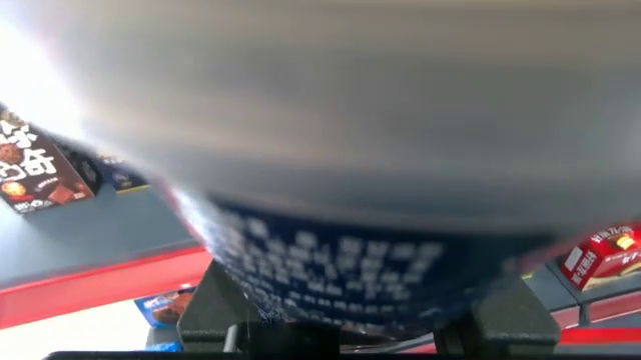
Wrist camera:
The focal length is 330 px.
**Length of the straight line joining point column 108, row 185 and point column 103, row 262? I need it in centimetres. Tell me briefly.**
About 13 cm, straight-line.

**Point column 24, row 243 — depth? I need it in centimetres. Tell me briefly.**
Maybe 35 cm.

**Quick one: depth of point column 108, row 185? I need it in centimetres. Tell me briefly.**
Roughly 41 cm.

**Quick one: depth of point column 103, row 262? I need it in centimetres. Tell me briefly.**
Roughly 32 cm.

**Give the depth of point column 128, row 209 relative to the camera. I need it in centimetres. Tell me briefly.**
Approximately 37 cm.

**Would you say point column 110, row 256 lies more than 20 cm from where the camera is? (yes/no)**
Yes.

